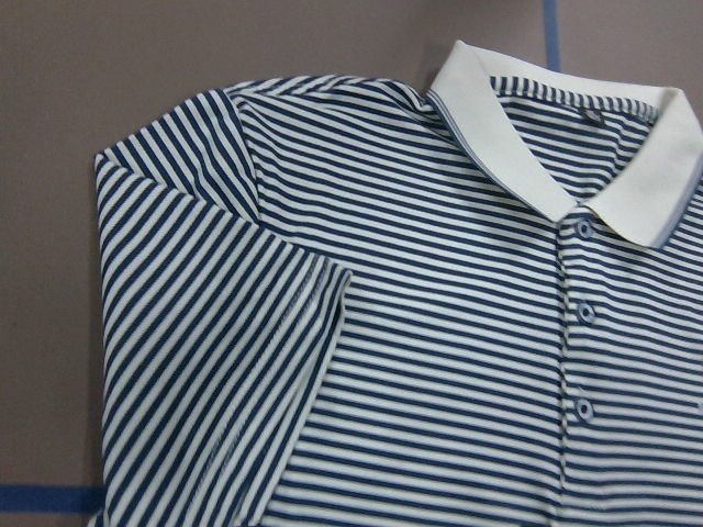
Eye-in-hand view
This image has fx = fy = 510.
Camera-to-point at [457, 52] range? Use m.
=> 0.286 meters
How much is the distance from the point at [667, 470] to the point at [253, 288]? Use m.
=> 0.229 meters
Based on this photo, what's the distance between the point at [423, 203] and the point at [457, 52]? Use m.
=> 0.091 meters
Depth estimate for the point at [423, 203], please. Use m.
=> 0.270 meters
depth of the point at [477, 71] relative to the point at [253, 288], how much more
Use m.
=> 0.057 meters
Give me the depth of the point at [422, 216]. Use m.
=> 0.267 meters
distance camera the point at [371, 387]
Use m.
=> 0.234 meters
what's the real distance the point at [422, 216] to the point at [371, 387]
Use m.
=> 0.092 meters
